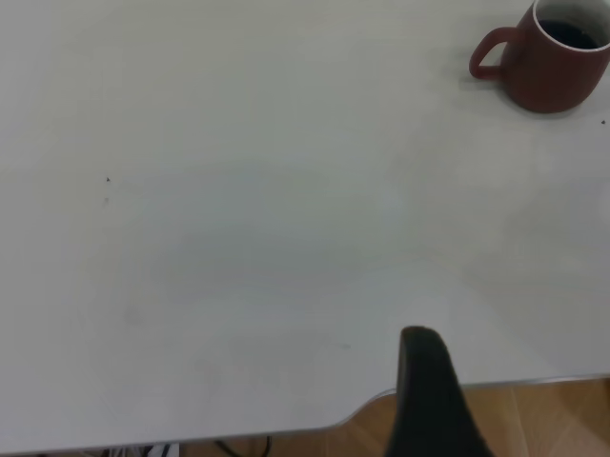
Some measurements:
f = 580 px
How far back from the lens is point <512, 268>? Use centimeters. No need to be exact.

I'd estimate 51cm.

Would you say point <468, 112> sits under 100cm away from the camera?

Yes.

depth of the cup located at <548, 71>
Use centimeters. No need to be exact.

The depth is 53cm.

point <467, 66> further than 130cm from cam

No.

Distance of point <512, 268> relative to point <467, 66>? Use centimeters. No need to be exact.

roughly 22cm

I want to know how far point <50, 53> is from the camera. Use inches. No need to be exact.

About 24in.

